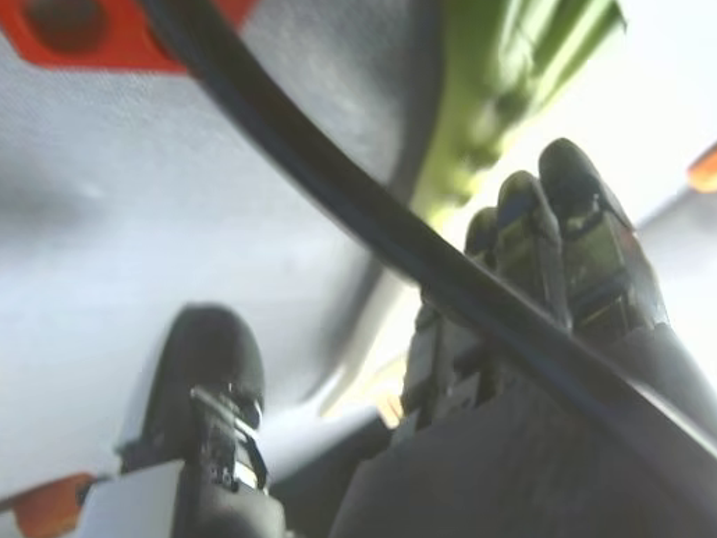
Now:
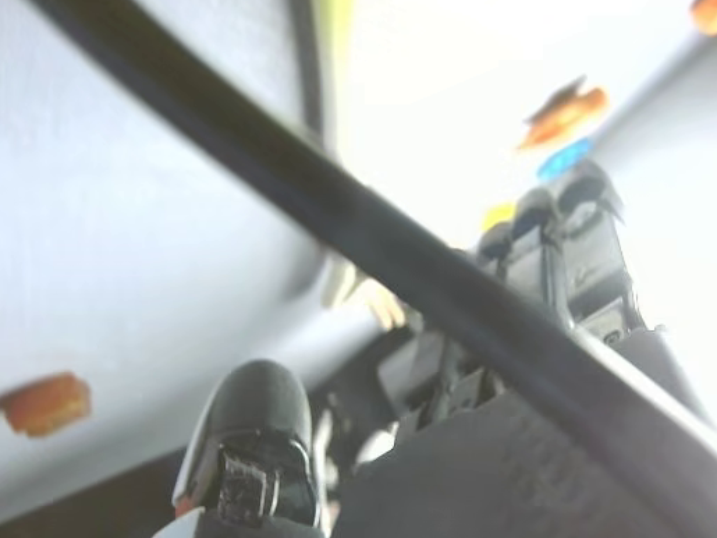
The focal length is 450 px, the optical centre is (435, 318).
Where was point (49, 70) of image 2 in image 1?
[199, 234]
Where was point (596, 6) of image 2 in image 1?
[619, 173]
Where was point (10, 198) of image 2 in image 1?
[114, 328]
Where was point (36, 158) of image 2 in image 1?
[154, 297]
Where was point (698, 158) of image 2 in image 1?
[685, 285]
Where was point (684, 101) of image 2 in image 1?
[673, 235]
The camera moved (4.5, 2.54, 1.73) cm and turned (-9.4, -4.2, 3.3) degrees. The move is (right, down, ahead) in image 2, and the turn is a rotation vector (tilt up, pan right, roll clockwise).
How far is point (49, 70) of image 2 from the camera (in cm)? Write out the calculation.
Same point in image 1: (199, 234)
Lens distortion: too large to triangulate
Depth ≈ 12.9 cm
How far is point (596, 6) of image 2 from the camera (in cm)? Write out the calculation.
Same point in image 1: (619, 173)
Lens distortion: small
Corrected for the turn = (619, 173) rotated by (9.4, 4.2, -3.3) degrees = (662, 66)
Parallax in x = 662 - 596 = 66 px
Pixels from centre = 662 - 435 = 227 px
Depth = (focal length · move right - pixels from centre · move ahead) / parallax = (450 · 4.5 - 227 · 1.73) / 66 = (2025 - 392.71) / 66 = 1632.29 / 66 = 24.7 cm
